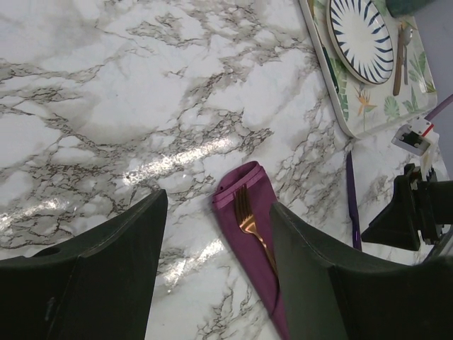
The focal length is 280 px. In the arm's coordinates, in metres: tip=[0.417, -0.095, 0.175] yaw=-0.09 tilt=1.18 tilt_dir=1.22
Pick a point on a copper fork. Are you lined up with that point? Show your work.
Copper fork: at (243, 208)
Going straight down, the gripper lands at: (139, 222)
Gap right in the picture ≈ 0.118 m
Gap up in the picture ≈ 0.020 m
Picture right, in the arm's axes = (cos(yaw), sin(yaw)) = (cos(-0.09), sin(-0.09)) = (0.996, -0.090)
Picture up, in the arm's axes = (-sin(yaw), cos(yaw)) = (0.090, 0.996)
Move = gap right × picture right + gap up × picture up = 0.118 × (0.996, -0.090) + 0.020 × (0.090, 0.996) = (0.119, 0.009) m
Target = tip + move = (0.417, -0.095) + (0.119, 0.009) = (0.536, -0.086) m
Distance to move = √(0.119² + 0.009²) = 0.119 m
Lined up (within 0.02 m)? 0.119 ≥ 0.02, so no
